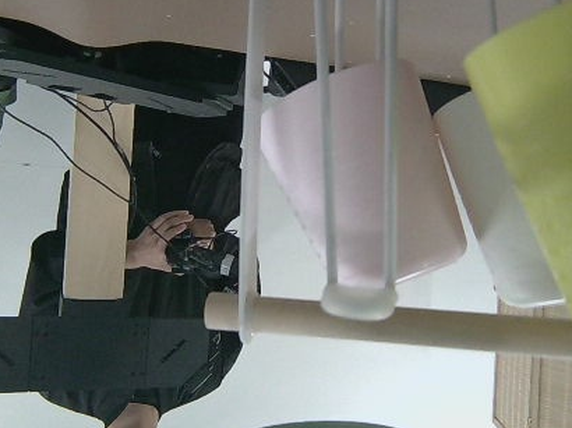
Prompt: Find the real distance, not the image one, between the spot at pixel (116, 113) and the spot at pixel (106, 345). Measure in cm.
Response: Somewhere around 38.4 cm.

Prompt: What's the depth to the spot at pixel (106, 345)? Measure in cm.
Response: That's 108.1 cm.

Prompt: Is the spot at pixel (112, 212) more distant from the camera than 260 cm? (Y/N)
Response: N

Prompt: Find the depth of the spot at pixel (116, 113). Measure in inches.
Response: Around 41.9 in.

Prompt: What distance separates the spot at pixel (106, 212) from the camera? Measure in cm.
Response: The camera is 108.4 cm from the spot at pixel (106, 212).

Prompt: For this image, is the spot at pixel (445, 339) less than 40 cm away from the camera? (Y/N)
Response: Y

